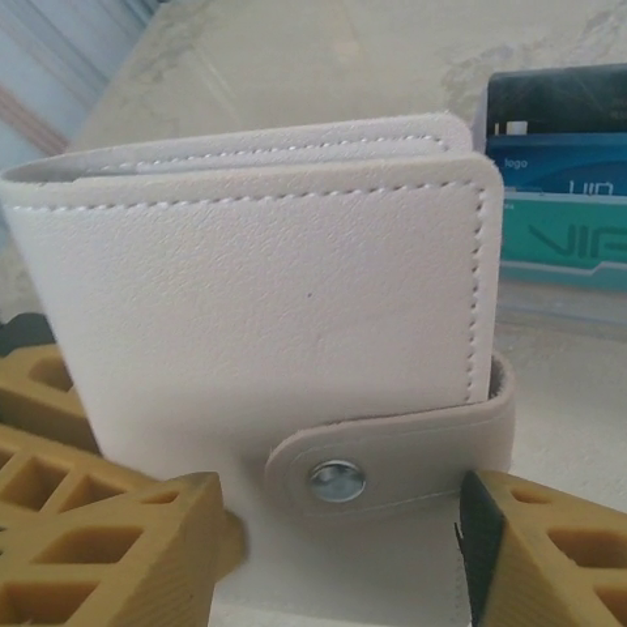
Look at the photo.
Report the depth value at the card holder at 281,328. 8.1 cm
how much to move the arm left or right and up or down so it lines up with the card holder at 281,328 left 1.0 cm; up 3.4 cm
